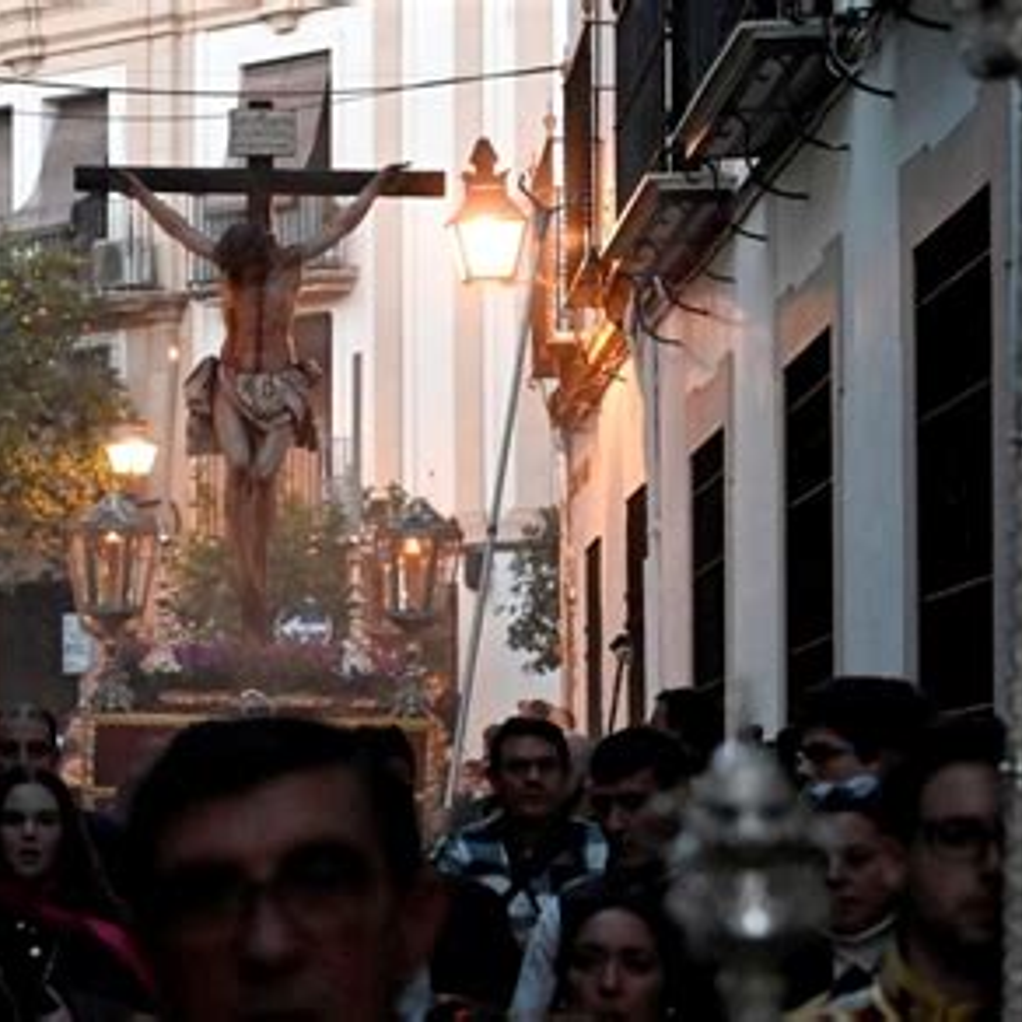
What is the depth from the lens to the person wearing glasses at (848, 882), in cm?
638.3
